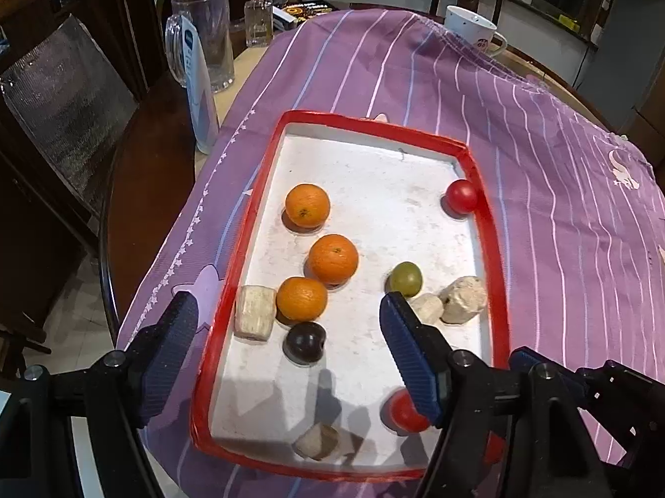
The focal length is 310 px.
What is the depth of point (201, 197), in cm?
28.7
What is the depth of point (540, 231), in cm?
25.3
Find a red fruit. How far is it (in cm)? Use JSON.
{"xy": [462, 196], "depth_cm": 24.6}
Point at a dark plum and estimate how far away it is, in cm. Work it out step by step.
Position in the image: (305, 341)
Opposite edges: (283, 340), (324, 347)
Size in the image = sqrt((324 - 283)^2 + (347 - 340)^2) = 42 px
Real size: about 2.6 cm
Depth = focal length * real size / size in the image = 310 * 2.6 / 42 = 19.2 cm
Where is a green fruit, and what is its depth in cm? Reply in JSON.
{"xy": [404, 278], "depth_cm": 20.4}
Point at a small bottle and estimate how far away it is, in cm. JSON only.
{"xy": [259, 16], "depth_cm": 47.3}
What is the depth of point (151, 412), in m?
0.06
